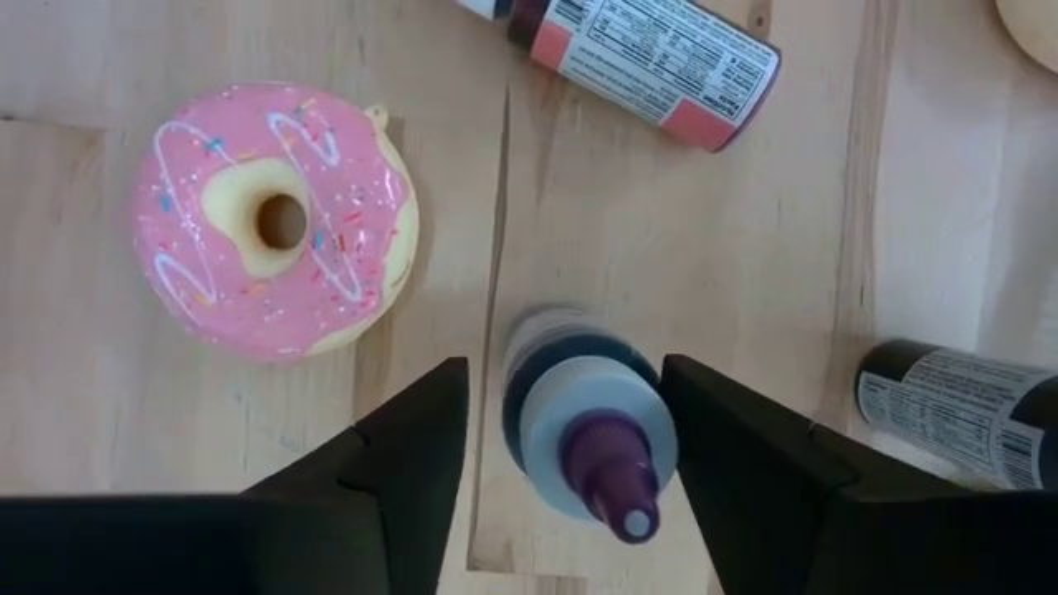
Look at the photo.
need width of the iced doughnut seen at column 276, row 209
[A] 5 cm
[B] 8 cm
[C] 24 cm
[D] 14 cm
B

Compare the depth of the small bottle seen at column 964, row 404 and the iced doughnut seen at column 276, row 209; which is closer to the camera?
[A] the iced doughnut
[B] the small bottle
B

